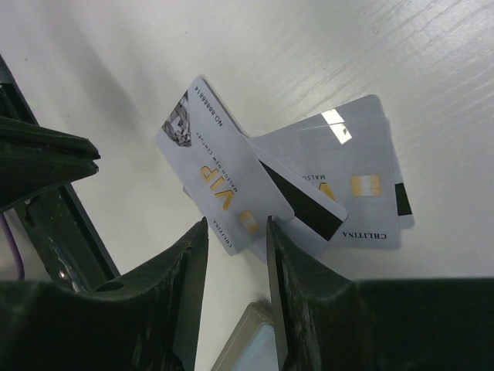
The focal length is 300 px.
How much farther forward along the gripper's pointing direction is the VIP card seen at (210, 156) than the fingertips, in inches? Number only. 1.5
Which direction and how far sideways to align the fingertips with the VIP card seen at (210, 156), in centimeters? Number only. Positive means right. -1.5
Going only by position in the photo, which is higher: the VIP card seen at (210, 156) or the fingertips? the VIP card seen at (210, 156)
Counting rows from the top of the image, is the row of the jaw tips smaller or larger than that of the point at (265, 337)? smaller
